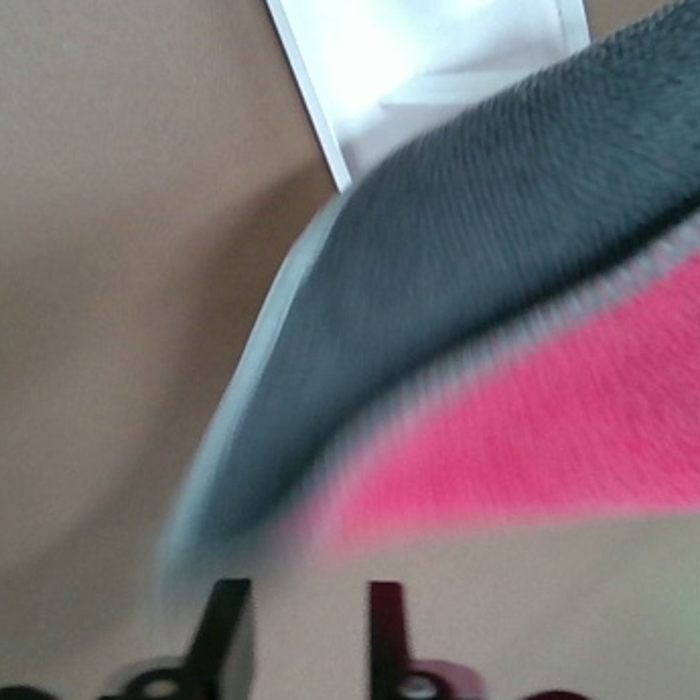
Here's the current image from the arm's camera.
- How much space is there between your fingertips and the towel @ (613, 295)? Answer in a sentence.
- The distance separating the towel from the fingertips is 9.1 cm.
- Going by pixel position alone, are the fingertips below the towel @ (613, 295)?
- Yes.
